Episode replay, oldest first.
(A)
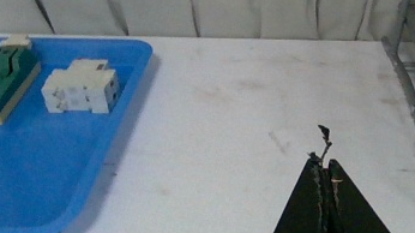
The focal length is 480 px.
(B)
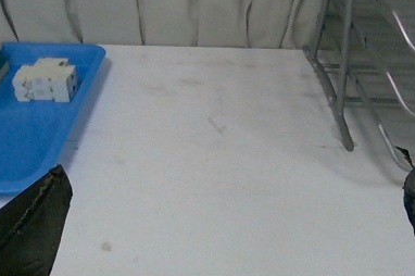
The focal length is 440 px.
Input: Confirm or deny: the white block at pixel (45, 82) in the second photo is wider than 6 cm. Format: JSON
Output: {"result": true}
